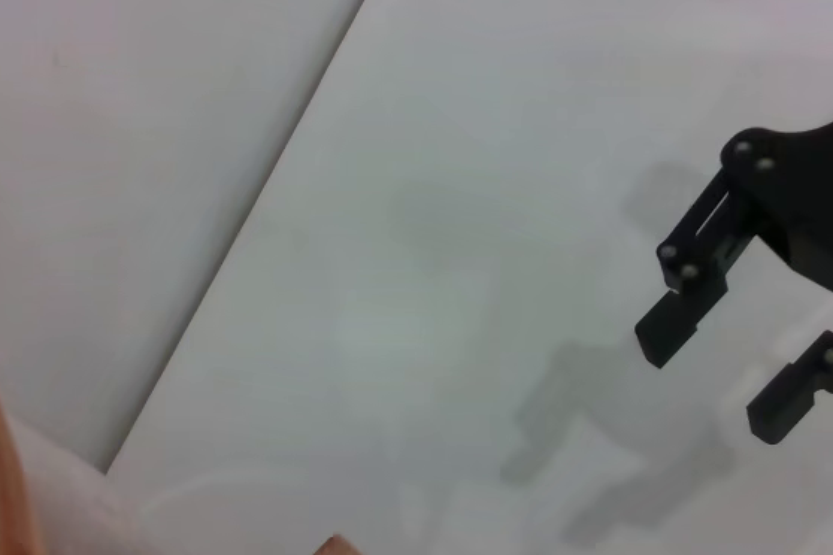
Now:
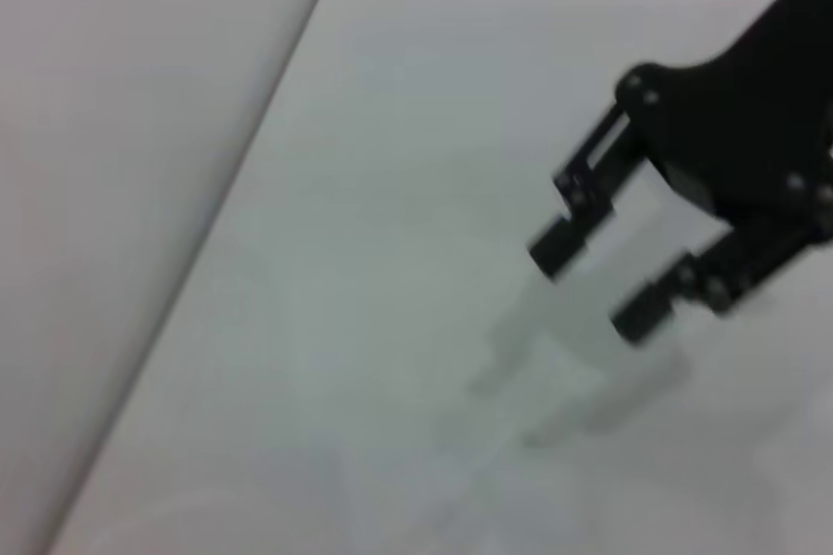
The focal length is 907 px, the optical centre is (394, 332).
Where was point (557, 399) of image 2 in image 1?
[615, 401]
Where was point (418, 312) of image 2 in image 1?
[470, 309]
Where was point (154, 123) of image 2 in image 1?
[208, 101]
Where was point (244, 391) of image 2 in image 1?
[287, 377]
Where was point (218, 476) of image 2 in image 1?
[260, 461]
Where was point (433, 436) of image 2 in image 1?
[487, 431]
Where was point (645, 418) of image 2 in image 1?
[705, 424]
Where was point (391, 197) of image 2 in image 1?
[440, 195]
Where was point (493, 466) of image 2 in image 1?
[550, 464]
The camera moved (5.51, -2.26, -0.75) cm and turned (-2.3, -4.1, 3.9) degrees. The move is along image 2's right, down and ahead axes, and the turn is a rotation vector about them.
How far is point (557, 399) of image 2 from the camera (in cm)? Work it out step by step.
Same point in image 1: (615, 401)
Lens distortion: small
Corrected for the turn = (615, 401) rotated by (2.3, 4.1, -3.9) degrees = (688, 348)
Disparity in x = 688 − 557 = 131 px
Pixels from centre = 688 − 394 = 294 px
Depth = (focal length × move right − pixels from centre × move ahead) / disparity = (907 × 5.51 − 294 × (-0.75)) / 131 = (4997.57 − (-220.5)) / 131 = 5218.07 / 131 = 39.8 cm
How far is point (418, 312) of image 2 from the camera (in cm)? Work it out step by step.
Same point in image 1: (470, 309)
Lens distortion: small
Corrected for the turn = (470, 309) rotated by (2.3, 4.1, -3.9) degrees = (533, 265)
Disparity in x = 533 − 418 = 115 px
Pixels from centre = 533 − 394 = 139 px
Depth = (focal length × move right − pixels from centre × move ahead) / disparity = (907 × 5.51 − 139 × (-0.75)) / 115 = (4997.57 − (-104.25)) / 115 = 5101.82 / 115 = 44.4 cm
